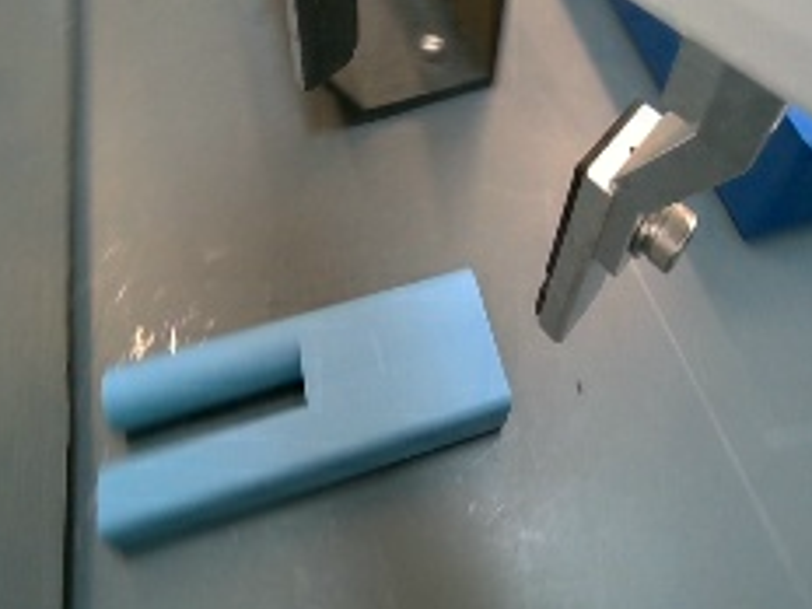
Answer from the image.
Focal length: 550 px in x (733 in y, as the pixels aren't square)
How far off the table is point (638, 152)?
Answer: 5.3 inches.
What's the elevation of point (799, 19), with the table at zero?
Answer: 6.9 inches.
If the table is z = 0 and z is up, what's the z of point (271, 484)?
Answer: 0.6 inches.
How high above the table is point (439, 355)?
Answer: 0.8 inches.
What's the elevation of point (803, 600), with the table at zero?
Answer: 0.0 inches.
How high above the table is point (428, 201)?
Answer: 0.0 inches.
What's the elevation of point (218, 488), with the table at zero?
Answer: 0.7 inches.
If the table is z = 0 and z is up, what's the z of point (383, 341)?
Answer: 0.8 inches.
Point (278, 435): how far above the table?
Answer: 0.8 inches.
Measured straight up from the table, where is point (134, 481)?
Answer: 0.7 inches.
